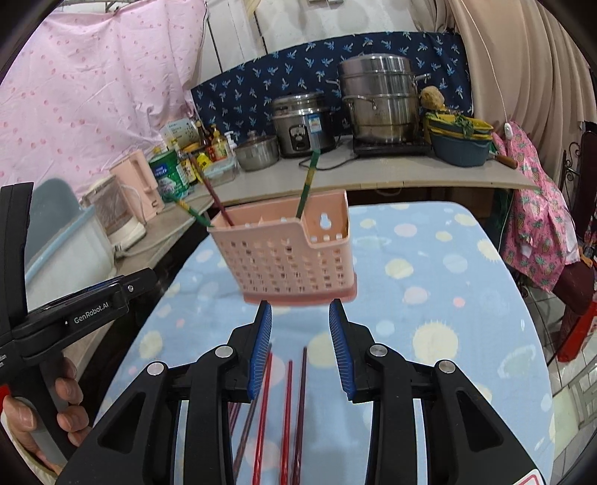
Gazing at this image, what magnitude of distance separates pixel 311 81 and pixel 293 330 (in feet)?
3.526

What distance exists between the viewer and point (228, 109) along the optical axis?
41.49 inches

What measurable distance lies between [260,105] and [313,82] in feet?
0.990

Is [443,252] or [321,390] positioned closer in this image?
[321,390]

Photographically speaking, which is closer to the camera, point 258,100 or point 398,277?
point 398,277

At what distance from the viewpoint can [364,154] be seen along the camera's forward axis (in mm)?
728

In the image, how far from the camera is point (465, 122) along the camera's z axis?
0.451 meters

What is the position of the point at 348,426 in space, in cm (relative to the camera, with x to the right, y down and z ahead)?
(5.1, 18.7, 19.1)

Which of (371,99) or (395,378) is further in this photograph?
(371,99)

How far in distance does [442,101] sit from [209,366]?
1018mm

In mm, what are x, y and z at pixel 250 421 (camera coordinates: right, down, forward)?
(-58, 201, 214)

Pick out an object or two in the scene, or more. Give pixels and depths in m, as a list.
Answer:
- basket [287,257]: 0.294 m

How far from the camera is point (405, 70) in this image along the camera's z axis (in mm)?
518

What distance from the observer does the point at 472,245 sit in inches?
13.54

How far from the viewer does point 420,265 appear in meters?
0.344

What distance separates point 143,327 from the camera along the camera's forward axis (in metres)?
0.375

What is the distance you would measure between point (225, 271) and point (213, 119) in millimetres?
1072

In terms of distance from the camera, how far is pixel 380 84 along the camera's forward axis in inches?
21.95
